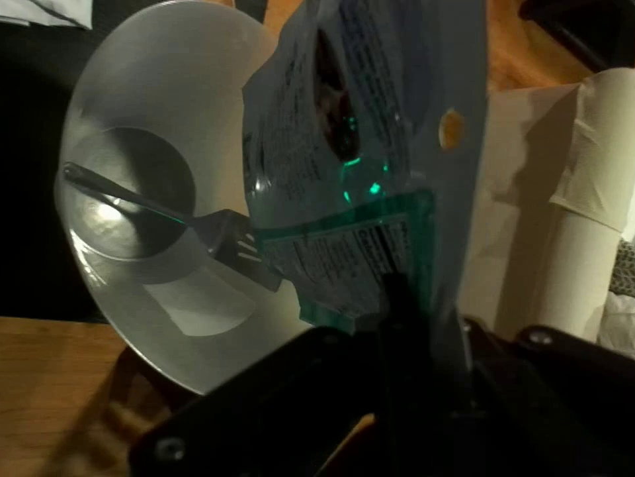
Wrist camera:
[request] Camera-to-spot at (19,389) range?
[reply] The spot at (19,389) sits about 3.9 ft away.
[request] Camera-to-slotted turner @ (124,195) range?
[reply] The slotted turner @ (124,195) sits about 1.8 ft away.
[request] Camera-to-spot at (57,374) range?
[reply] The spot at (57,374) sits about 4.1 ft away.
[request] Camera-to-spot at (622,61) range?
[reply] The spot at (622,61) sits about 6.5 ft away.
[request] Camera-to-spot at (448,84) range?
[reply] The spot at (448,84) sits about 0.4 ft away.
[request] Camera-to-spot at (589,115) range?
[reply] The spot at (589,115) sits about 4.1 ft away.
